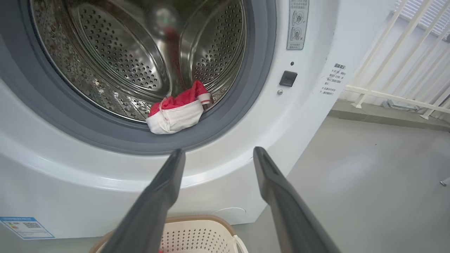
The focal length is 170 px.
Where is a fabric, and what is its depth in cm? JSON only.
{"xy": [175, 113], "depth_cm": 29.2}
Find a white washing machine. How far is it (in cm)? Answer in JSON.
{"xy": [83, 155], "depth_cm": 26.0}
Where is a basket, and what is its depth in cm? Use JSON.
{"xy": [199, 234], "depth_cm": 40.4}
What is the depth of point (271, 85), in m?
0.253
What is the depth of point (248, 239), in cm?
48.6
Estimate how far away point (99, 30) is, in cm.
45.2
